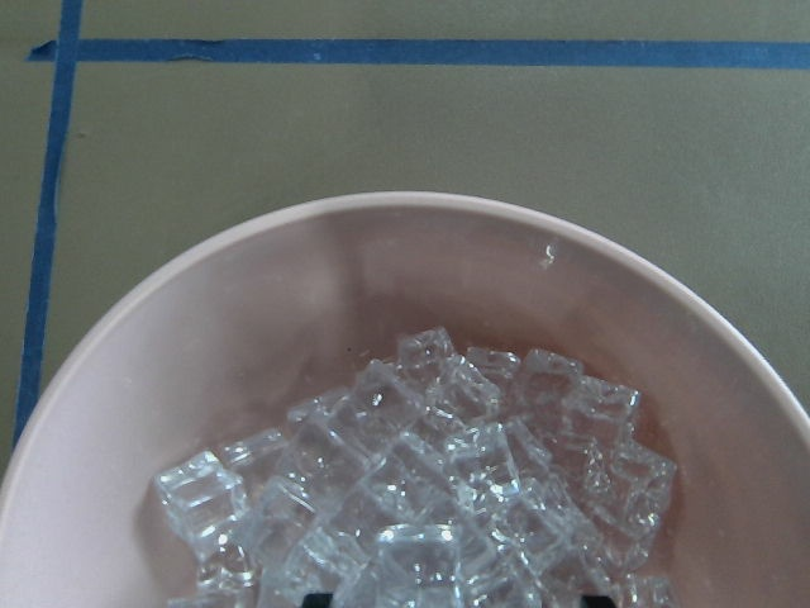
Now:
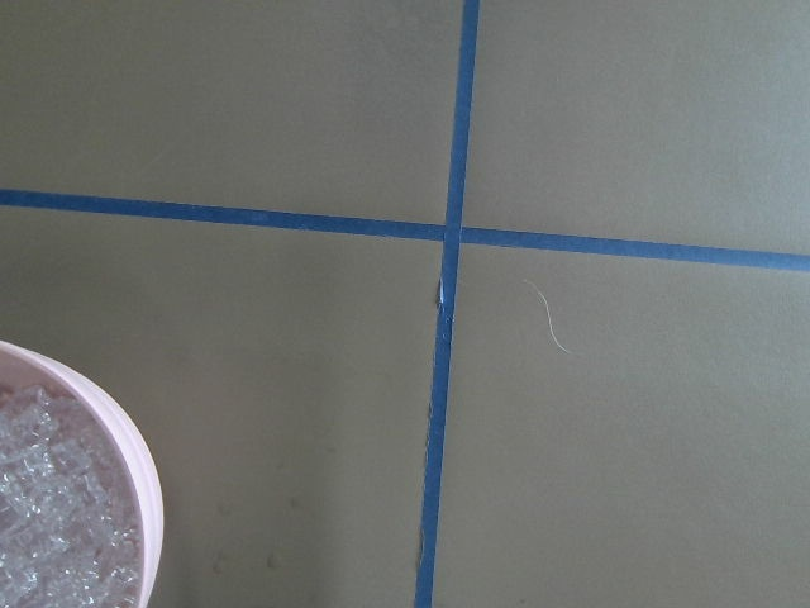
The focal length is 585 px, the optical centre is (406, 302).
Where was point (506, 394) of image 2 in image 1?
out of view
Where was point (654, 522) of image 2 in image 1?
out of view
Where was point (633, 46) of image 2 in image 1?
out of view
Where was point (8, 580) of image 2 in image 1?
out of view
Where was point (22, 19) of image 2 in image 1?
out of view
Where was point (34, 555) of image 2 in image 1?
out of view
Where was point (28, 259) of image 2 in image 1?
[388, 140]
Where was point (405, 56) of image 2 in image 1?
out of view
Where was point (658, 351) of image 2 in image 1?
out of view
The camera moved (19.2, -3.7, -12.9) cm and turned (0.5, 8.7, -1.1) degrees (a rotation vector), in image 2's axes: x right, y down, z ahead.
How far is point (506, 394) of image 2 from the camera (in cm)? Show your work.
In image 1: out of view, so can't triangulate
Depth ≈ 36.3 cm
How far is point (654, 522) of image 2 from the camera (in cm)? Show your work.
In image 1: out of view, so can't triangulate
Depth ≈ 36.1 cm
